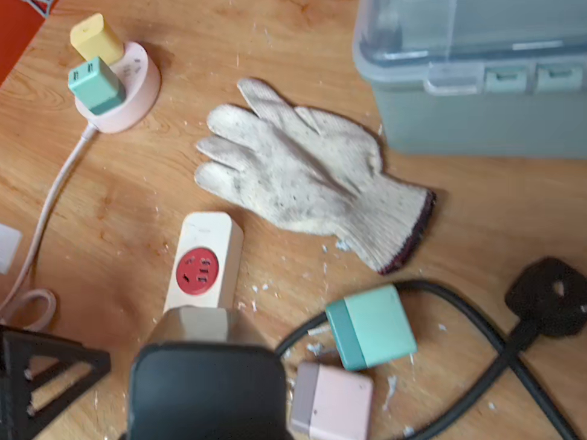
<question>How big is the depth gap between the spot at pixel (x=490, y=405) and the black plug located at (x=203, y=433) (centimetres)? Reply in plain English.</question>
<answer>About 20.1 cm.</answer>
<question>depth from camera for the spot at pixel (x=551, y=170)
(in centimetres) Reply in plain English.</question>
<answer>Estimated at 31.7 cm.</answer>
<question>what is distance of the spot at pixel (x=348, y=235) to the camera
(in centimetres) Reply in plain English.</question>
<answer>31.0 cm or so.</answer>
